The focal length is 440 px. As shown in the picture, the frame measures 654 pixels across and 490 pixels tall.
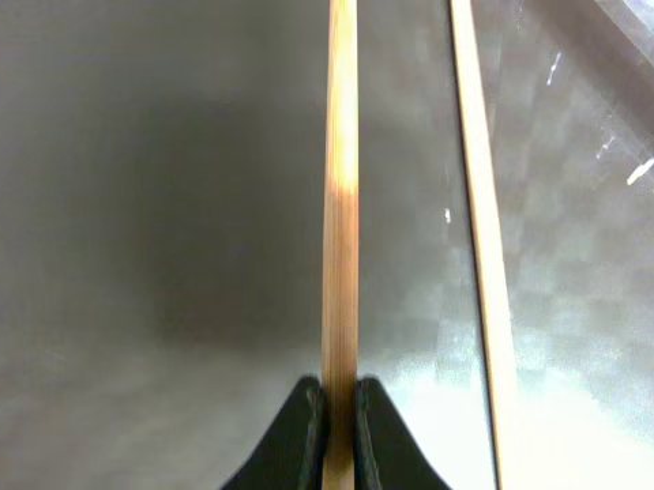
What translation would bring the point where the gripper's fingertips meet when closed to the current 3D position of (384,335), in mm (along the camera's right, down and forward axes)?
(19, -4, 52)

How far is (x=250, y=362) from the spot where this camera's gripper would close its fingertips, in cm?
6.0

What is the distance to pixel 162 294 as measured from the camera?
152 millimetres

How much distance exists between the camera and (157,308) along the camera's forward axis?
15.2cm

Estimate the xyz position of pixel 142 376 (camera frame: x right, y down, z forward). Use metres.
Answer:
(-0.063, 0.045, 0.151)

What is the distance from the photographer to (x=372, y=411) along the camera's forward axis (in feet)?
0.244

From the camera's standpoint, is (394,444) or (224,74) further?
(224,74)

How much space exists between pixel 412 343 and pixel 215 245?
0.243 feet

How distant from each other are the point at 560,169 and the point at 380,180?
61 mm

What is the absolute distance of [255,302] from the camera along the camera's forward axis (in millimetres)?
150

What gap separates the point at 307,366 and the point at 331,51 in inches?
4.26

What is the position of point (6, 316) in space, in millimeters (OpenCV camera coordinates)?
(-112, 25, 154)

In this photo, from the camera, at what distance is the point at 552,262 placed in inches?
5.75

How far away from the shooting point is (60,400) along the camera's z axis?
0.498ft

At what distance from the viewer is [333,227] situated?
14.9 cm

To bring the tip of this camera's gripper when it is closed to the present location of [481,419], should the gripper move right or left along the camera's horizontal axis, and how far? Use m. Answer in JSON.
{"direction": "right", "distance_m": 0.051}

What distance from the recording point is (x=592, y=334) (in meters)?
0.144

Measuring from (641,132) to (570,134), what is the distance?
0.076ft

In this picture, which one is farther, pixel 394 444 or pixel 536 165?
pixel 536 165

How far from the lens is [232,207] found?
15.2 centimetres

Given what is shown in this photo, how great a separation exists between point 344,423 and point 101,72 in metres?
0.145

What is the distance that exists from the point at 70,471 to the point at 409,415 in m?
0.117

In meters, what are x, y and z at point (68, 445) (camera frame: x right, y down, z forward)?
(-0.088, 0.069, 0.151)

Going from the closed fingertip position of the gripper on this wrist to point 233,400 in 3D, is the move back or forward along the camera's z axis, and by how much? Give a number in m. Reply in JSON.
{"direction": "forward", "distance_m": 0.054}
